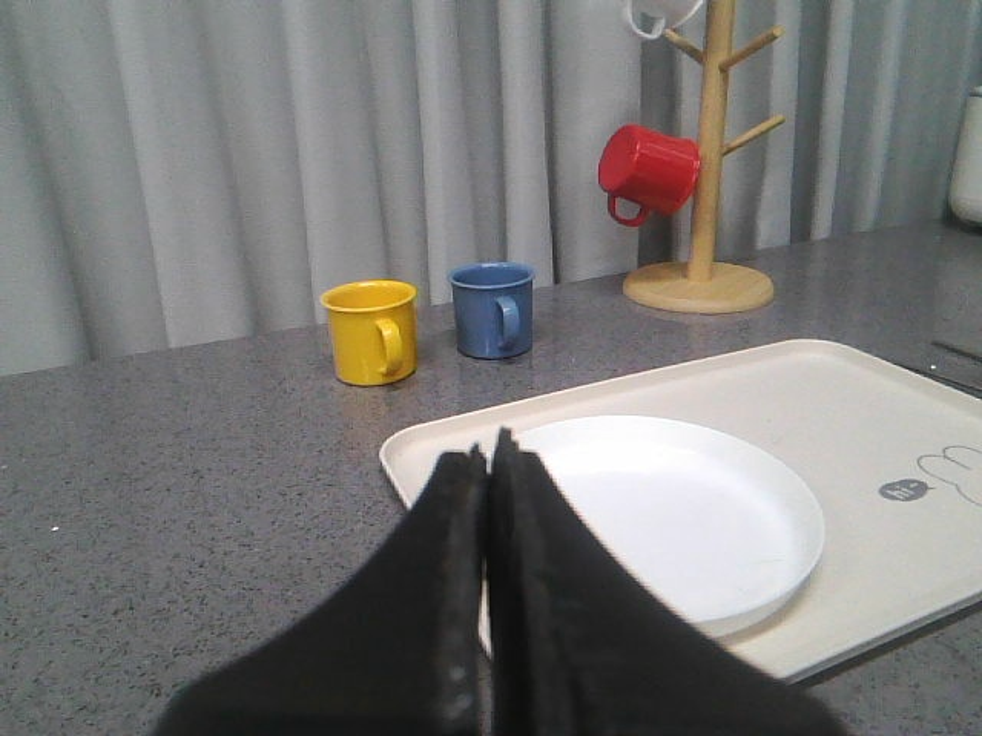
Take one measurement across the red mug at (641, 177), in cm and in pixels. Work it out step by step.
Real size ≈ 9.4 cm
Endpoints: (598, 166), (691, 191)
Size in pixels = √((691 - 598)² + (191 - 166)²) = 96 px
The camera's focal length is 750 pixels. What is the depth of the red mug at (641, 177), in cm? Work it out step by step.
Depth = focal length × real size / size in pixels = 750 × 9.4 / 96 = 73.4 cm
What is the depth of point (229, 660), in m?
0.333
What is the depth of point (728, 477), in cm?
43.6
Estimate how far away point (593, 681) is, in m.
0.061
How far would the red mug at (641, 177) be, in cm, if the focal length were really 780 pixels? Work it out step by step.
Depth = focal length × real size / size in pixels = 780 × 9.4 / 96 = 76.4 cm
